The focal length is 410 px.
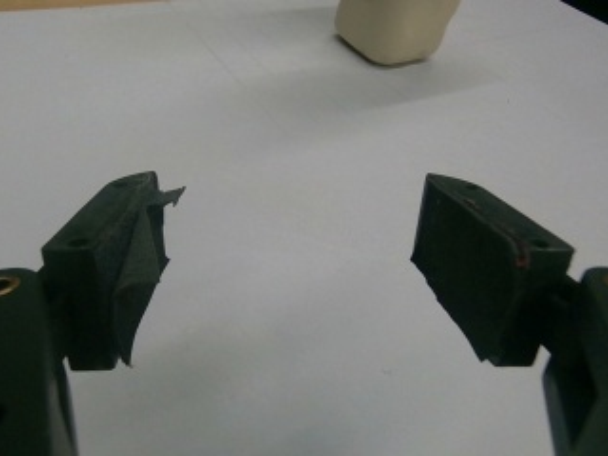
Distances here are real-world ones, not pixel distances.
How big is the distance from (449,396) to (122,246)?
6.14 inches

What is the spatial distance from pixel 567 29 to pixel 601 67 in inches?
3.62

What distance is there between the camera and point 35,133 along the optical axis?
0.235 m

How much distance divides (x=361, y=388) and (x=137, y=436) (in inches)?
3.55

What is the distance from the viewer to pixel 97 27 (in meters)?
0.333

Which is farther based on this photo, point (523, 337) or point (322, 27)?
point (322, 27)

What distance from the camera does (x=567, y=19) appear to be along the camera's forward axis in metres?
0.547

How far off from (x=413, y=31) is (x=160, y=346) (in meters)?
0.316

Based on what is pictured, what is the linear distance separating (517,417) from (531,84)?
1.093 ft

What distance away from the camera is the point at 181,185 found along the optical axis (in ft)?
0.760

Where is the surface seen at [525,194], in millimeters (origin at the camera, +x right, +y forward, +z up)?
(148, 288, 22)

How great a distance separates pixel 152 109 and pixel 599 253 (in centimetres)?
29.7

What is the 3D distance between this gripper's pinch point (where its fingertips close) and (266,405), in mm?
93

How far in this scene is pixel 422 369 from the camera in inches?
7.37

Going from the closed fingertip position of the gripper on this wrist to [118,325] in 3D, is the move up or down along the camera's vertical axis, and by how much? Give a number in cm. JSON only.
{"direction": "down", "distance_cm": 2.4}

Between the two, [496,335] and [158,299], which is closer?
[496,335]

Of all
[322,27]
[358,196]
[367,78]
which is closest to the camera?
[358,196]

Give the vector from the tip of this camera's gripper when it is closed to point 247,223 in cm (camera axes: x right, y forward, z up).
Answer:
(-2.7, 11.5, -0.2)

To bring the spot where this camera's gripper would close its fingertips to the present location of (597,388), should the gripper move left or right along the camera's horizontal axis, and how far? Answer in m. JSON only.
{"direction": "right", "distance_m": 0.046}

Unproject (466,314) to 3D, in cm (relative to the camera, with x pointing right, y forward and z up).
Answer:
(3.6, 9.4, -1.9)

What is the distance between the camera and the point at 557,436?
7.4cm

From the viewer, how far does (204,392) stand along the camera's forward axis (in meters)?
0.160

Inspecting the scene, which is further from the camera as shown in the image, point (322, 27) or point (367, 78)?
point (322, 27)

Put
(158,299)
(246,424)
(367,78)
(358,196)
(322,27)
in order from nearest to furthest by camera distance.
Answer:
(246,424) → (158,299) → (358,196) → (367,78) → (322,27)

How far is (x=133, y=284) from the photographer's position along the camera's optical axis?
8.6cm

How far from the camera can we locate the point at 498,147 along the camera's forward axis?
32.1 centimetres

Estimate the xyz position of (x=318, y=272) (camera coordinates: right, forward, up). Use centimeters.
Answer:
(0.7, 21.1, -2.3)
